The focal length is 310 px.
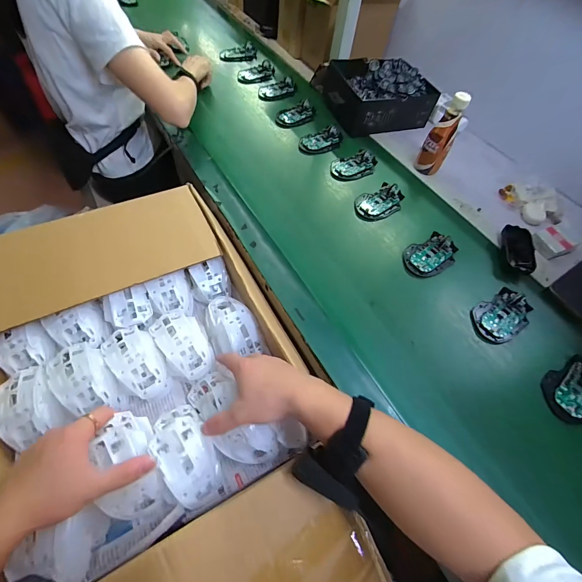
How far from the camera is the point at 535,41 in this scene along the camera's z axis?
2.239ft

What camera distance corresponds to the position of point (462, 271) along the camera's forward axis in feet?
1.90

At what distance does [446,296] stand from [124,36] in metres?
0.75

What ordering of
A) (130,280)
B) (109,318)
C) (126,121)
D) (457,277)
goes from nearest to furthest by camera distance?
(109,318)
(130,280)
(457,277)
(126,121)

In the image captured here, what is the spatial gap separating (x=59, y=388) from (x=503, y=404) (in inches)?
25.22

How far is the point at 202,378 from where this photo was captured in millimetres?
453

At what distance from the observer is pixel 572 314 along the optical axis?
1.752ft

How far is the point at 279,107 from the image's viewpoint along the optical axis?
0.84 metres

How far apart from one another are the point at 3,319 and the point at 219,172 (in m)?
0.46

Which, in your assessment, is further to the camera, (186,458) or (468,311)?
(468,311)

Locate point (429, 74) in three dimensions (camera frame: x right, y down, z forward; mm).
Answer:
(414, -649, 927)

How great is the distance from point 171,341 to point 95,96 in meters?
0.64

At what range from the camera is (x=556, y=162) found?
668 millimetres

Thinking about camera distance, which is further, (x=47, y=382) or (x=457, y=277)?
(x=457, y=277)

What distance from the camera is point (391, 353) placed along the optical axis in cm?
49.3

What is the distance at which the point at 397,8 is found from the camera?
2.941 feet

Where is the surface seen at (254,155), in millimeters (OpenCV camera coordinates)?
(-85, -314, 720)

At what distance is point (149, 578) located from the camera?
0.30 metres

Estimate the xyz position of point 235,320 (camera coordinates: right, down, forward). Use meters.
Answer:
(-0.083, 0.045, 0.470)

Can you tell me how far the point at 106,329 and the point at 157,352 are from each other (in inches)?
4.02

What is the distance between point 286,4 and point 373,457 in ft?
4.03

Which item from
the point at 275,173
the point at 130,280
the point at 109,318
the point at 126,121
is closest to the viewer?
the point at 109,318

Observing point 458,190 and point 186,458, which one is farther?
point 458,190
